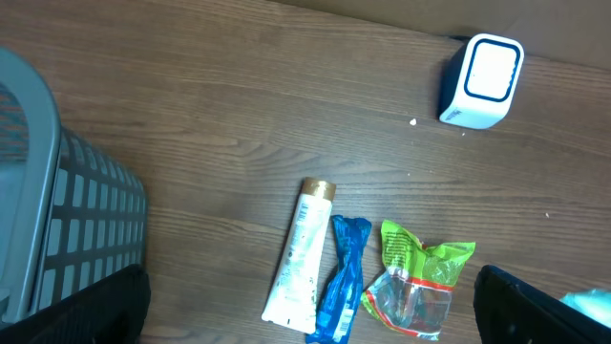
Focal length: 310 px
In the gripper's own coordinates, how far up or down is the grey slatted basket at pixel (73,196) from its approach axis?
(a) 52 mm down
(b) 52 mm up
a

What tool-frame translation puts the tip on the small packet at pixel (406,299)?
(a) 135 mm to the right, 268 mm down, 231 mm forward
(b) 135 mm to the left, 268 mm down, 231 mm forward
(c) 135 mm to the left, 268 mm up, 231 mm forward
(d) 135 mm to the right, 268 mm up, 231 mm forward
a

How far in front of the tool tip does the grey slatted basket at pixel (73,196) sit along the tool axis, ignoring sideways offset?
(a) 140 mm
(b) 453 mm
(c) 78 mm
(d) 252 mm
a

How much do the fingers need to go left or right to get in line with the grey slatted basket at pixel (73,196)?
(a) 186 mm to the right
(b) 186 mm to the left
b

